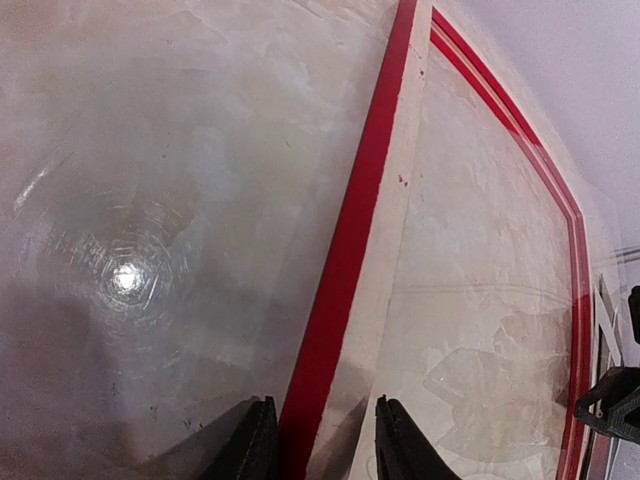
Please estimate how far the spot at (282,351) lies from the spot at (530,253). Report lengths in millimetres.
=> 229
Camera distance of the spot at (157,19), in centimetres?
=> 10.2
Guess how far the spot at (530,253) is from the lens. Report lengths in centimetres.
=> 24.8
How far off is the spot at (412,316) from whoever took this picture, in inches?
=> 5.7
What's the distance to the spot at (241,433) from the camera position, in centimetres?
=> 7.3
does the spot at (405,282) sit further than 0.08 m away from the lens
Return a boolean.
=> true
